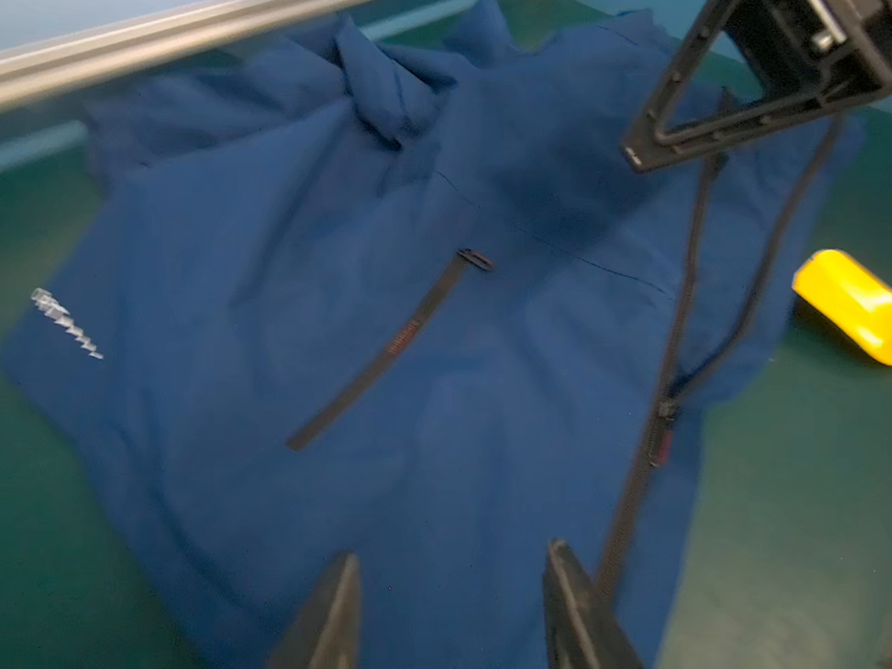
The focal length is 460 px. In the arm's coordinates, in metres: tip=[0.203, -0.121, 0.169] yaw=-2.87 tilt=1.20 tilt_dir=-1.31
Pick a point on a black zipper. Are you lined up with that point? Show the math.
Black zipper: pixel (466, 259)
Spot straight below the gripper: (440, 657)
Error right in the image ~ 0.018 m
Error up in the image ~ 0.216 m
Image right, in the arm's axes = (cos(yaw), sin(yaw)) = (cos(-2.87), sin(-2.87)) = (-0.963, -0.268)
Image up, in the arm's axes = (-sin(yaw), cos(yaw)) = (0.268, -0.963)
Move = error right * image right + error up * image up = 0.018 * (-0.963, -0.268) + 0.216 * (0.268, -0.963) = (0.041, -0.213) m
Goal = tip + move = (0.203, -0.121) + (0.041, -0.213) = (0.244, -0.334) m
Distance to move = sqrt(0.041**2 + (-0.213)**2) = 0.217 m
Lined up (within 0.02 m)? 0.217 >= 0.02, so no
